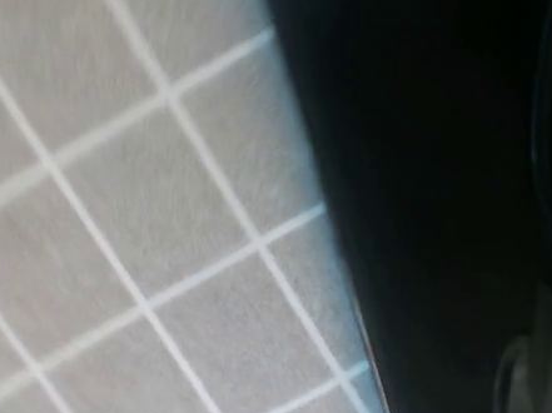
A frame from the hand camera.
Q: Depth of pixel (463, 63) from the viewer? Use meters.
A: The camera is 0.188 meters from pixel (463, 63).
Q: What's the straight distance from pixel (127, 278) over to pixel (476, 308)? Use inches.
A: My estimate is 4.0 inches.
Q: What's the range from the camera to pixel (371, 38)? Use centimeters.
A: Estimated at 18.7 centimeters.
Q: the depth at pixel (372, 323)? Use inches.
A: Around 8.3 inches.
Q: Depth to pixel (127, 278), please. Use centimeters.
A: It's about 23.1 centimeters away.
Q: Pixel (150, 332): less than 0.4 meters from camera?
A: yes
